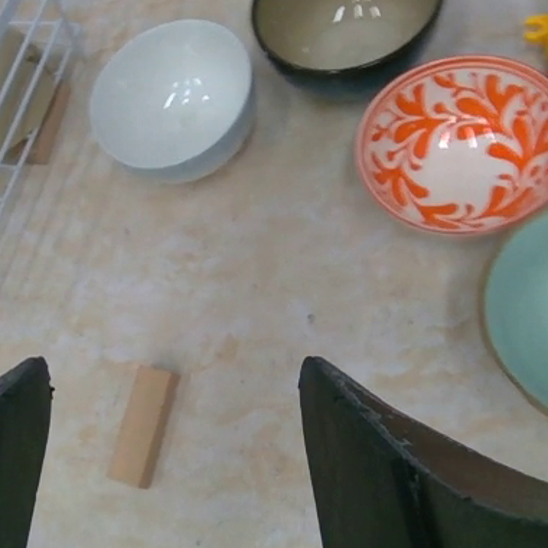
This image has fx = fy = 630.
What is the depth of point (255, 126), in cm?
46.5
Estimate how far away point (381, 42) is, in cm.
43.2
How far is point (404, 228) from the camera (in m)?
0.40
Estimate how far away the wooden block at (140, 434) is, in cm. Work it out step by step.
True span: about 7.3 cm
Edge pixels: (127, 483), (159, 369)
Apparent span = sqrt((159 - 127)^2 + (483 - 369)^2) = 118 px
Distance from the camera = focal length * true span / apparent span = 630 * 7.3 / 118 = 39.0 cm
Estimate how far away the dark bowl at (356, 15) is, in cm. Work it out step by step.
True span: about 11.9 cm
Edge pixels: (251, 15), (437, 15)
Apparent span = 437 - 251 = 186 px
Distance from the camera = focal length * true span / apparent span = 630 * 11.9 / 186 = 40.3 cm
